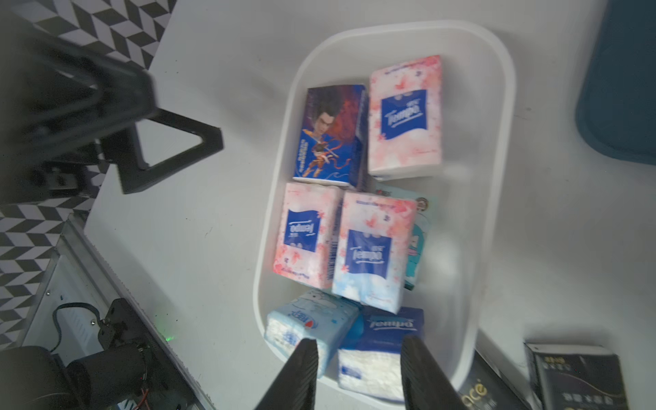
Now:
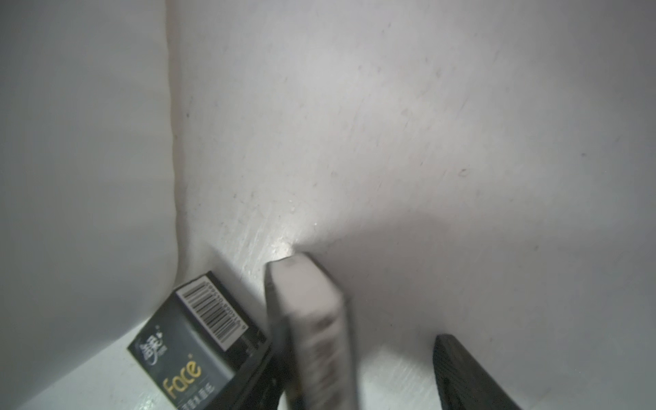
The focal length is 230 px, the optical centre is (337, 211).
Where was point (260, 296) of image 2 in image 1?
[501, 348]
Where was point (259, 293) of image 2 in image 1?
[500, 346]
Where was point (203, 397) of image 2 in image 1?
[482, 405]
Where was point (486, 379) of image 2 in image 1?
on the gripper
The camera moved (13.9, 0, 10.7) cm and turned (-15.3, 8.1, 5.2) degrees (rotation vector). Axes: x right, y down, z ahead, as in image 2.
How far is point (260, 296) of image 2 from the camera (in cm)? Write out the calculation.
Same point in image 1: (501, 348)
Lens distortion: small, but non-square pixels can throw off triangulation
Estimated depth ≈ 10.4 cm
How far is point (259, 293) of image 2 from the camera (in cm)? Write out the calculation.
Same point in image 1: (500, 346)
Lens distortion: small, but non-square pixels can throw off triangulation
Estimated depth ≈ 10.4 cm
